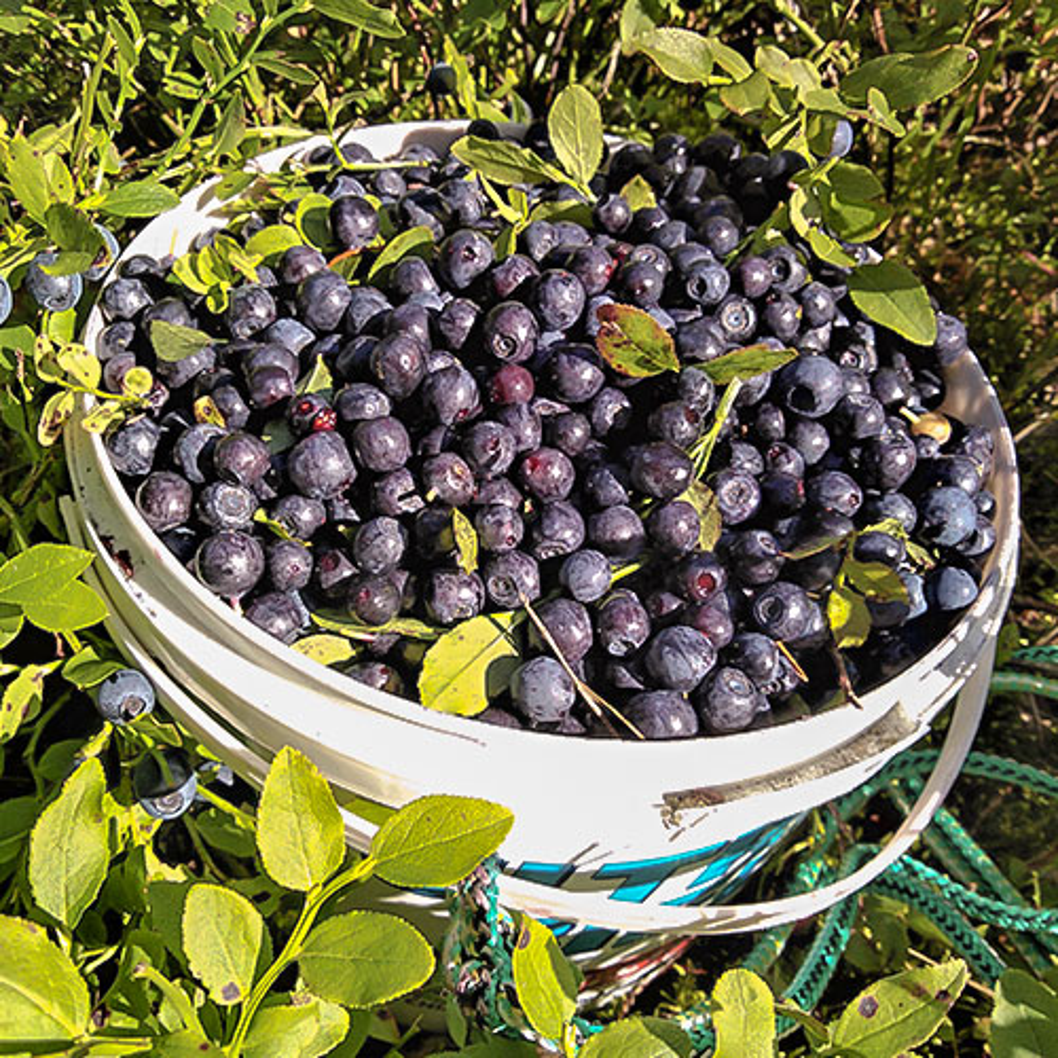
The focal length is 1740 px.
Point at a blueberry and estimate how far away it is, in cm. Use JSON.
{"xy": [663, 716], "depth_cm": 27.6}
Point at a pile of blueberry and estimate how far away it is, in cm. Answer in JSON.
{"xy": [561, 441], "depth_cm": 29.4}
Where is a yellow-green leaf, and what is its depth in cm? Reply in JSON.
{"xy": [70, 847], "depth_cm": 23.9}
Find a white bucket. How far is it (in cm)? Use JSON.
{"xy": [557, 792], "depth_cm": 27.8}
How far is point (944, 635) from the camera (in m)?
0.304
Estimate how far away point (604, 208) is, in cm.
32.9
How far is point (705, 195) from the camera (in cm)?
34.5
